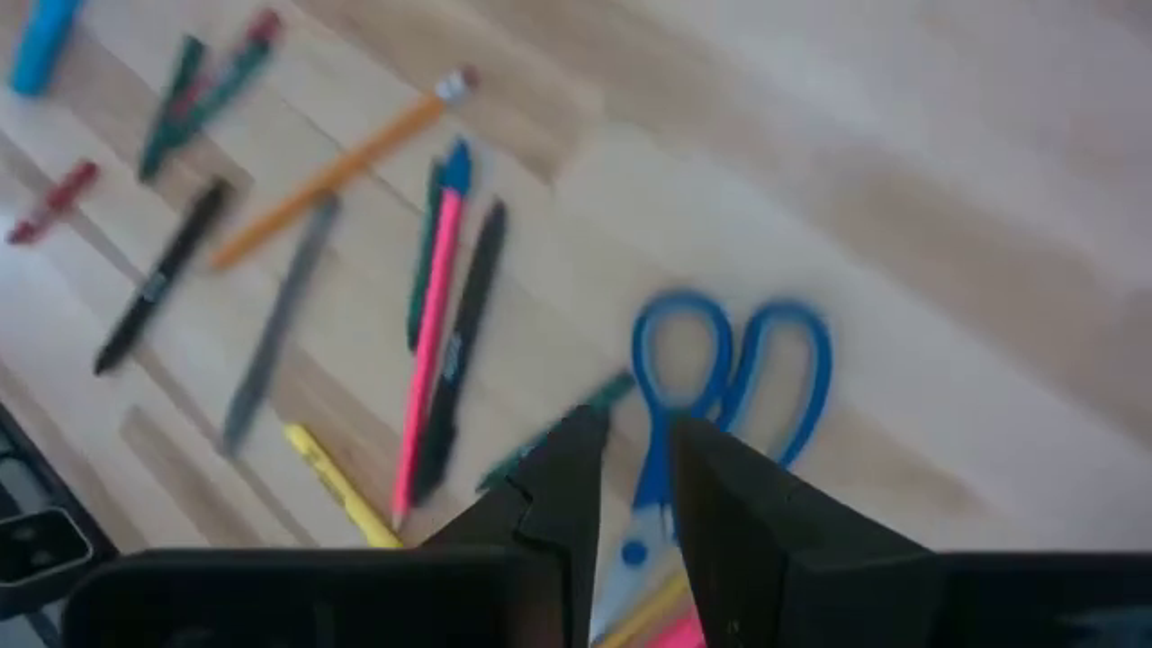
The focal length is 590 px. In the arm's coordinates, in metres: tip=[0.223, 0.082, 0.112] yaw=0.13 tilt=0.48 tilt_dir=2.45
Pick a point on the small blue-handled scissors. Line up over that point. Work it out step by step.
Small blue-handled scissors: at (729, 387)
Spot straight below the gripper: (712, 371)
Error right in the picture ≈ 0.006 m
Error up in the picture ≈ -0.007 m
Picture right, in the arm's axes = (cos(yaw), sin(yaw)) = (cos(0.13), sin(0.13)) = (0.992, 0.130)
Picture up, in the arm's axes = (-sin(yaw), cos(yaw)) = (-0.130, 0.992)
Move = error right × picture right + error up × picture up = 0.006 × (0.992, 0.130) + (-0.007) × (-0.130, 0.992) = (0.007, -0.006) m
Target = tip + move = (0.223, 0.082) + (0.007, -0.006) = (0.230, 0.076) m
Length of the move = √(0.007² + (-0.006)²) = 0.009 m
Lined up already (within 0.02 m)? 0.009 < 0.02, so yes
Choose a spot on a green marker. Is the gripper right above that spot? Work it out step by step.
Green marker: at (614, 389)
Spot straight below the gripper: (712, 371)
Error right in the picture ≈ -0.041 m
Error up in the picture ≈ -0.010 m
Picture right, in the arm's axes = (cos(yaw), sin(yaw)) = (cos(0.13), sin(0.13)) = (0.992, 0.130)
Picture up, in the arm's axes = (-sin(yaw), cos(yaw)) = (-0.130, 0.992)
Move = error right × picture right + error up × picture up = -0.041 × (0.992, 0.130) + (-0.010) × (-0.130, 0.992) = (-0.039, -0.015) m
Target = tip + move = (0.223, 0.082) + (-0.039, -0.015) = (0.184, 0.067) m
Length of the move = √((-0.039)² + (-0.015)²) = 0.042 m
Lined up (within 0.02 m)? 0.042 ≥ 0.02, so no
